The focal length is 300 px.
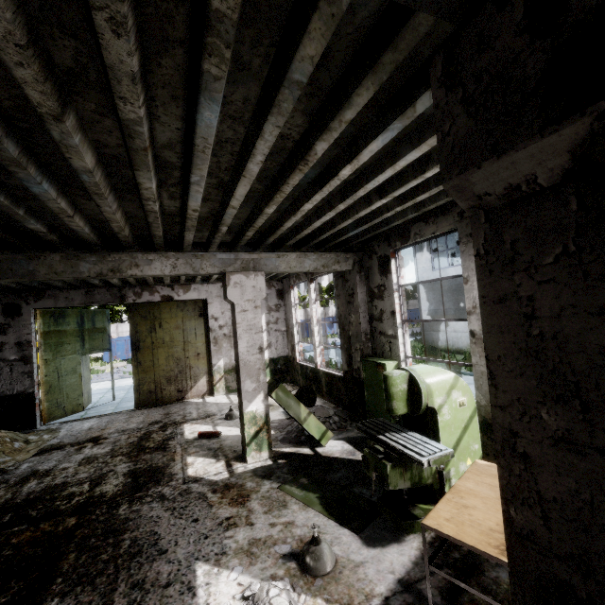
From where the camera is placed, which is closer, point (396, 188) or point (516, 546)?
point (516, 546)

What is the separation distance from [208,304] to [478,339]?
32.1ft

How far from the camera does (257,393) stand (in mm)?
6336

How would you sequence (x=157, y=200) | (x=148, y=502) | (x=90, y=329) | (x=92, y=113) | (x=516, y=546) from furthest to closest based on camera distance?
(x=90, y=329) → (x=148, y=502) → (x=157, y=200) → (x=92, y=113) → (x=516, y=546)

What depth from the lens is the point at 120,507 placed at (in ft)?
16.6

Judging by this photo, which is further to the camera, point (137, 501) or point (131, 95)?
point (137, 501)

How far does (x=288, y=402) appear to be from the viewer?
20.9 ft

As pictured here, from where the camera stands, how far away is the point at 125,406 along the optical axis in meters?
11.9

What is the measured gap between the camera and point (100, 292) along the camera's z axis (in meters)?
10.7

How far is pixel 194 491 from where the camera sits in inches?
210

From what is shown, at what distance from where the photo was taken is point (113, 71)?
1.83 metres

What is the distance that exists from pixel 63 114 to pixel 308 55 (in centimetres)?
180

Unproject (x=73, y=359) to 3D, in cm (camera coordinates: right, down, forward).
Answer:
(-849, 212, 1120)

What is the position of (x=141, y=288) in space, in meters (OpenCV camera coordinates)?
(-5.97, -0.51, 11.20)

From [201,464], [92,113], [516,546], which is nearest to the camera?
[516,546]

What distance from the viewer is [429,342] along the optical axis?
61.8ft

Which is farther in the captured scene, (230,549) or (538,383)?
(230,549)

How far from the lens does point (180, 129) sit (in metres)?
2.68

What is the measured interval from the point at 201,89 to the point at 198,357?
1123 centimetres

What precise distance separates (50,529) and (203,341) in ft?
25.6

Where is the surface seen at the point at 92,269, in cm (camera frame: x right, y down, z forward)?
(-378, -59, 543)

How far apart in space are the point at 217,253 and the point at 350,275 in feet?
11.0

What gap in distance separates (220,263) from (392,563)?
5470 millimetres
